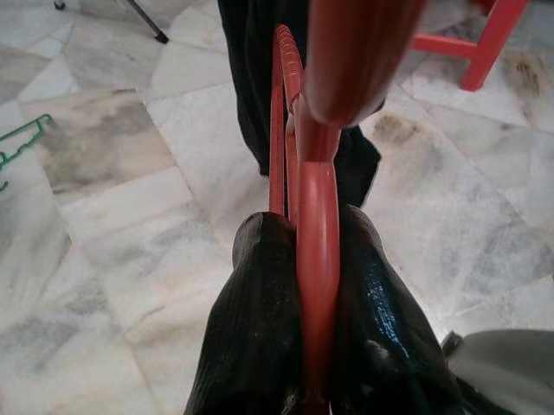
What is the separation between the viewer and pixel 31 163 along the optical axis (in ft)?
3.053

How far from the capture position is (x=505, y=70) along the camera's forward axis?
99.8 centimetres

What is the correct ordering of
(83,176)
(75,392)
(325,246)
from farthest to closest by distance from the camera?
1. (83,176)
2. (75,392)
3. (325,246)

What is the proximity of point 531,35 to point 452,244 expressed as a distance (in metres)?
0.723

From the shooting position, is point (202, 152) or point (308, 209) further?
point (202, 152)

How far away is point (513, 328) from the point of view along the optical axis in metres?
0.740

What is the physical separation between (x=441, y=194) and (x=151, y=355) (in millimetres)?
762

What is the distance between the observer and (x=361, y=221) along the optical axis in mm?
79

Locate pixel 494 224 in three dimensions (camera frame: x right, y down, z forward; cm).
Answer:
(50.4, 4.2, 83.2)

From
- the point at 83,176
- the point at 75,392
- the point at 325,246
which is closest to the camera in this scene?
the point at 325,246

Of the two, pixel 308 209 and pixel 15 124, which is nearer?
pixel 308 209

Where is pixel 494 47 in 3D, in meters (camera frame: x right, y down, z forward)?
(0.522, -0.391, 0.862)

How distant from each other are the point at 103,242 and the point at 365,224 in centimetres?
88.6

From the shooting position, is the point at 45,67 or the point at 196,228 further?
the point at 45,67

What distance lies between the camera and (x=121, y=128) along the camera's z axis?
0.959 m

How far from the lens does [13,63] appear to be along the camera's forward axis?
3.512 feet

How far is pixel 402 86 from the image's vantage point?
0.994 metres

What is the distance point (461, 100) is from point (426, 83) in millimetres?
107

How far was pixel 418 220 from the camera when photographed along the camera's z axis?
2.759 feet

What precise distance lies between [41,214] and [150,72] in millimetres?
494

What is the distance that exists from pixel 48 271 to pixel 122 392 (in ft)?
1.094

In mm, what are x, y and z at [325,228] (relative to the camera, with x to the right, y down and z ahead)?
(8, 4, 67)

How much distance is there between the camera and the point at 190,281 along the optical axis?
2.612ft
